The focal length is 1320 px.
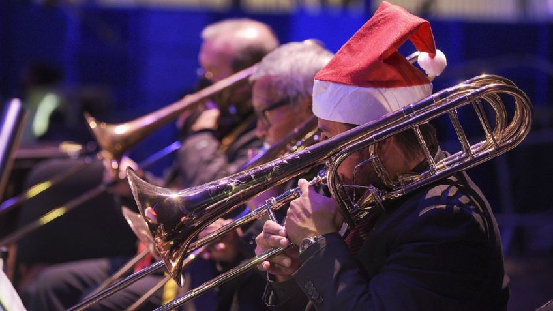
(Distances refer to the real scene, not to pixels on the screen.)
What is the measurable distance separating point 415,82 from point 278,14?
33.5 ft

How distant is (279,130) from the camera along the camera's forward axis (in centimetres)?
509

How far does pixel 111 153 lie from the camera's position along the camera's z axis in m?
6.66

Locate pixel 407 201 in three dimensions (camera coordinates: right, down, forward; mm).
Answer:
(309, 109, 3123)

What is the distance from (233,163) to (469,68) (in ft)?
20.0

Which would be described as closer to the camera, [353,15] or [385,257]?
[385,257]

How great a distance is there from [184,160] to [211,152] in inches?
7.2

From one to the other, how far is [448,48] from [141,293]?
745 centimetres

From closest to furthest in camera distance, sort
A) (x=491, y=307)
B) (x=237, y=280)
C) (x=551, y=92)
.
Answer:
(x=491, y=307) → (x=237, y=280) → (x=551, y=92)

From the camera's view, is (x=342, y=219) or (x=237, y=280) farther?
(x=237, y=280)

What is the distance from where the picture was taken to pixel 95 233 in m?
6.92

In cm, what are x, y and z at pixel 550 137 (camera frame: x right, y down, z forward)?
(194, -12, 935)

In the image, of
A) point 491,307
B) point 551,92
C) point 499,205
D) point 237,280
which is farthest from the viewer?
point 551,92

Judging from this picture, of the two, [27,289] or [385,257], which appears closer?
[385,257]

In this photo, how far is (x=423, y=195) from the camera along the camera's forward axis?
10.1 ft

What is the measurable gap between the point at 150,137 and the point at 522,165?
13.8 ft

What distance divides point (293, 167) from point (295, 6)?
11.5m

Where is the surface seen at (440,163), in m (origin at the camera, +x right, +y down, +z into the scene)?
(0.39, 0.02, 3.15)

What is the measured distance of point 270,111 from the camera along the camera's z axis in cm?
503

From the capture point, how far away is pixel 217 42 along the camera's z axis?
22.0ft

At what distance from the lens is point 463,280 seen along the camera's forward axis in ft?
9.36

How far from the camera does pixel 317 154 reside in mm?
3143

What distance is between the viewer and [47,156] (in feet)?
24.5
